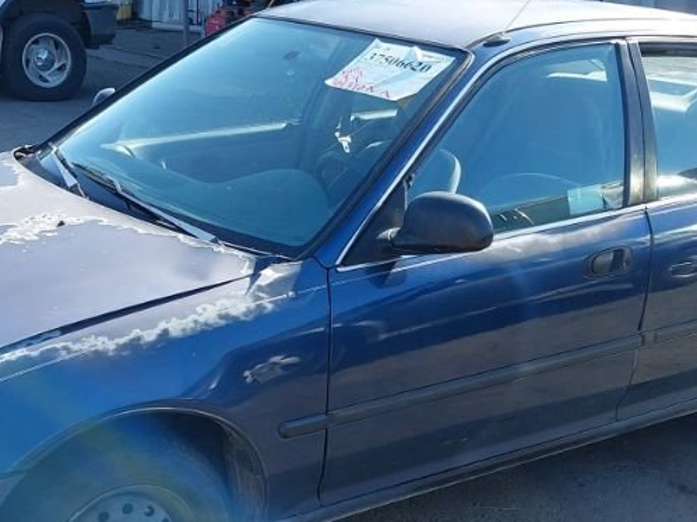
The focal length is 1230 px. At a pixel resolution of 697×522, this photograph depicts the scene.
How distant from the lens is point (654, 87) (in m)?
4.11

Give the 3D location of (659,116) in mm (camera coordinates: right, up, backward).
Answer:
(1016, 470, -4104)

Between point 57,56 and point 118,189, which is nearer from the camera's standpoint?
point 118,189

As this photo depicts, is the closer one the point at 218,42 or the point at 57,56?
the point at 218,42

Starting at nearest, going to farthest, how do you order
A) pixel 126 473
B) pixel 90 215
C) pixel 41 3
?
1. pixel 126 473
2. pixel 90 215
3. pixel 41 3

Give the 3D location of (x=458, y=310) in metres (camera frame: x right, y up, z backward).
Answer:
(0.31, -0.14, -3.48)

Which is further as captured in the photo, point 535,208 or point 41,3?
point 41,3

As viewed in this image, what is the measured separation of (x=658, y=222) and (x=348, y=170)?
1.08 m

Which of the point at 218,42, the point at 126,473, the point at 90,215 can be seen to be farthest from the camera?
the point at 218,42

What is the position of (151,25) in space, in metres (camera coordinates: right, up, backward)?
(-2.92, 3.47, -18.20)

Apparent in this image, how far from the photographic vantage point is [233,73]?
13.8ft

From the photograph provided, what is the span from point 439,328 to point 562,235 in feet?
1.83

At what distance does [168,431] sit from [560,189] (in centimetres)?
149

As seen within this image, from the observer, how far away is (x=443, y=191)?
3.51 m

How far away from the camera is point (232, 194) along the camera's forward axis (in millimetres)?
3635

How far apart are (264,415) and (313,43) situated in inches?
58.9

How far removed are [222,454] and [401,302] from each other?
64 centimetres

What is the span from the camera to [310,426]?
10.6ft

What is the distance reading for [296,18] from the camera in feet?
14.1

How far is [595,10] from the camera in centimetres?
426

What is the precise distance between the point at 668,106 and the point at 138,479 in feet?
7.30

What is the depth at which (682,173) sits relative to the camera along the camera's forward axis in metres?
4.12

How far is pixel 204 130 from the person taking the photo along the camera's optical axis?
3995mm
